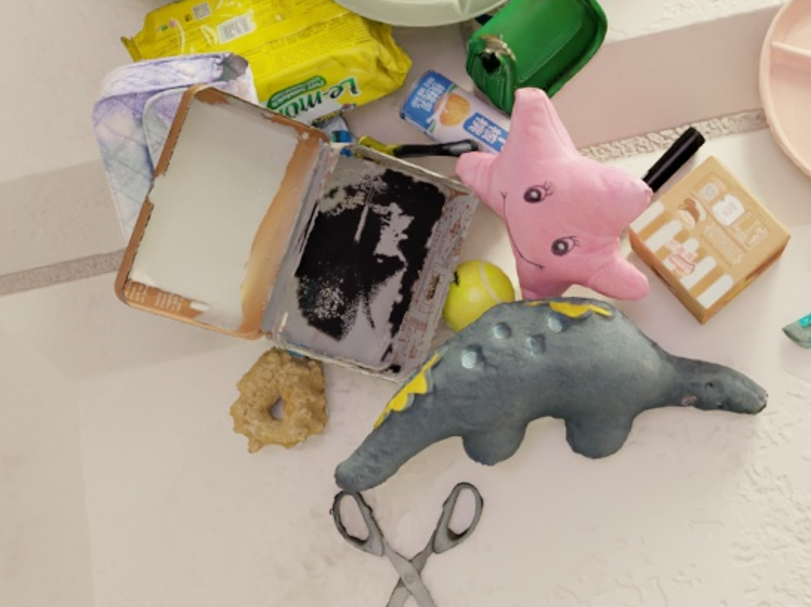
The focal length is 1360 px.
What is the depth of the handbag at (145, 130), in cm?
114.5
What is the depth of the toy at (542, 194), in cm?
110.1
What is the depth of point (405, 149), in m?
1.174
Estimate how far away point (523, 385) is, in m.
1.042
